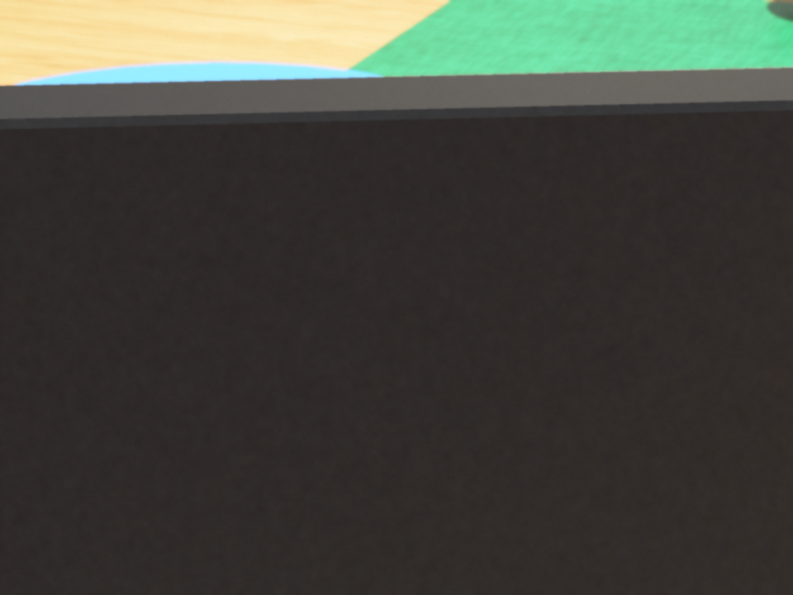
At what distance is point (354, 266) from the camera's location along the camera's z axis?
361 millimetres

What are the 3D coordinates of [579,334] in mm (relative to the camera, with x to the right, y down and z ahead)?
(29, 6, 379)

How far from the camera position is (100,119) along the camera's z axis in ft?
1.084

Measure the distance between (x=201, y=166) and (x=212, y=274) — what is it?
0.026 m

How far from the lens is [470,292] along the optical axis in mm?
368

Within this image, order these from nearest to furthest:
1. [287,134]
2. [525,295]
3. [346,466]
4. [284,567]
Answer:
[287,134], [525,295], [346,466], [284,567]

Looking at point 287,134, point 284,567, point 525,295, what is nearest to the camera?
point 287,134

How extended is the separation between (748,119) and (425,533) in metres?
0.121

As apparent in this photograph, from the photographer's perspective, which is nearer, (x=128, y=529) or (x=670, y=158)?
(x=670, y=158)

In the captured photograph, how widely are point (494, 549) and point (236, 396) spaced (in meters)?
0.070

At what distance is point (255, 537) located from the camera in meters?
0.426

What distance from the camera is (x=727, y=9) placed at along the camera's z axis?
113.6 cm

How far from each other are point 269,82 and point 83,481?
0.332 feet

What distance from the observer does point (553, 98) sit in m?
0.335

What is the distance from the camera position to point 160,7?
1.149 meters

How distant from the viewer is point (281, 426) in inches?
15.59

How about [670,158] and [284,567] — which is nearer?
[670,158]

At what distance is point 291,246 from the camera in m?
0.356

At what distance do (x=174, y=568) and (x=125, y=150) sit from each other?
12.0 cm

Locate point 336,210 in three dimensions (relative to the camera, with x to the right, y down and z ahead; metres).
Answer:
(-0.009, -0.013, 0.349)

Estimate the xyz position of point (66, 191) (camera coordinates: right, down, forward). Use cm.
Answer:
(-4.7, -1.5, 34.2)

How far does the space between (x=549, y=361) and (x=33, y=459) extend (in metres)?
0.088
